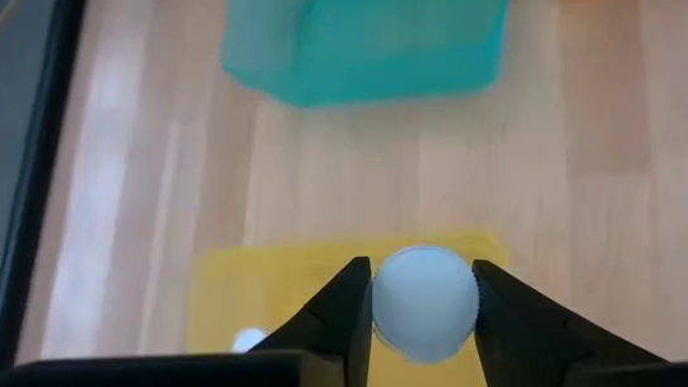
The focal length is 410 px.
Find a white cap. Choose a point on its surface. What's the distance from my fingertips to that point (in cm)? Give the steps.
Where the fingertips would meet: pixel (426, 287), depth ≈ 11.0 cm
White cap: pixel (426, 287), depth ≈ 10.1 cm
Ahead = object depth - fingertip depth = 10.1 - 11.0 = -0.9 cm
Right of the fingertips ≈ -0.1 cm
Down from the fingertips ≈ -0.2 cm
Straight-line distance = √(ahead² + right² + down²) = √((-0.9)² + (-0.1)² + (-0.2)²) = 0.9 cm
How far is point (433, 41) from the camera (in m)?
0.308
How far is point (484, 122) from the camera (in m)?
0.283
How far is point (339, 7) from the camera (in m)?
0.343
